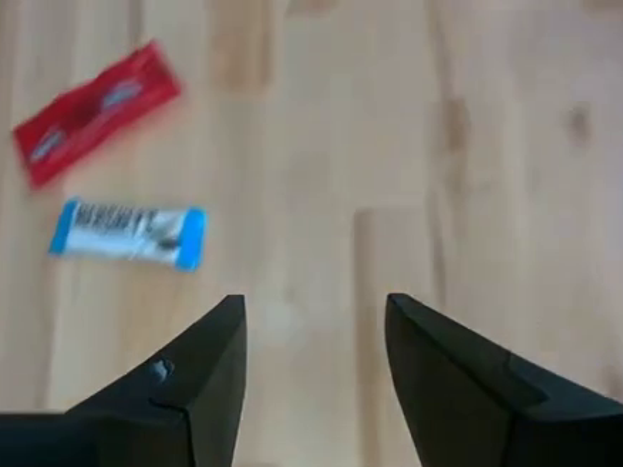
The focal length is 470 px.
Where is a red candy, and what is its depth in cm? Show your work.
Position in the image: (135, 86)
Opposite edges: (21, 160), (166, 64)
Apparent span = √((166 - 21)² + (160 - 64)²) = 174 px
Actual span ≈ 11.0 cm
Distance from the camera = focal length × actual span / apparent span = 470 × 11.0 / 174 = 29.7 cm
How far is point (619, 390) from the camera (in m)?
0.228
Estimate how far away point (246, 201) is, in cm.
27.2
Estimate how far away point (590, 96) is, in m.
0.255
